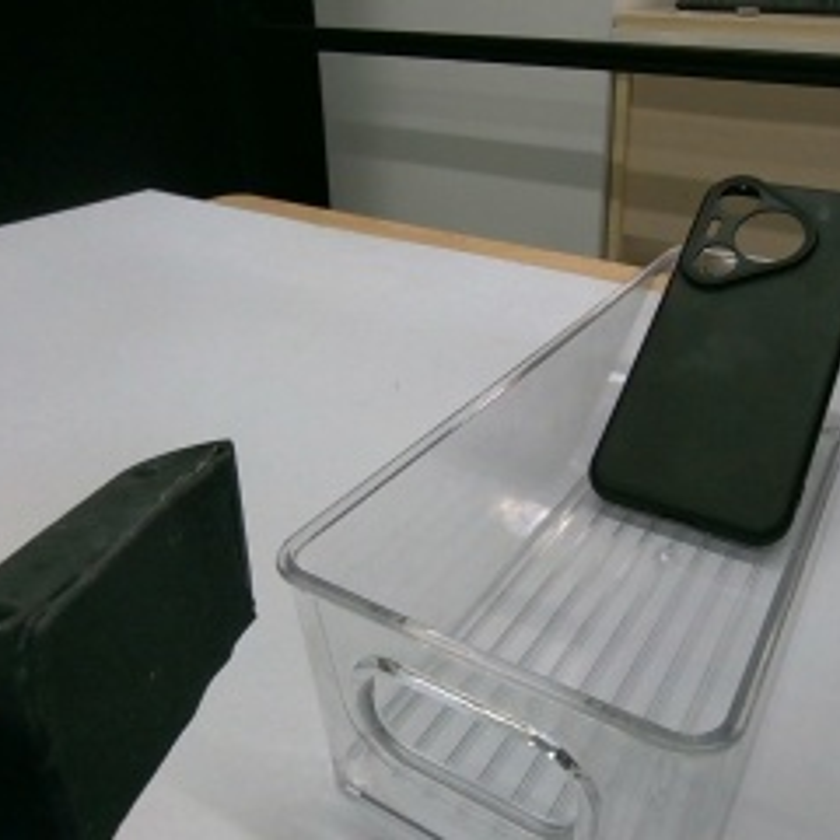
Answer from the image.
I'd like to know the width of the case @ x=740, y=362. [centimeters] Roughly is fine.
8 centimeters
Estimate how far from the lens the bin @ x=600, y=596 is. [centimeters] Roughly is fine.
25 centimeters
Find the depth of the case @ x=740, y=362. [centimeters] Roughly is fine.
30 centimeters
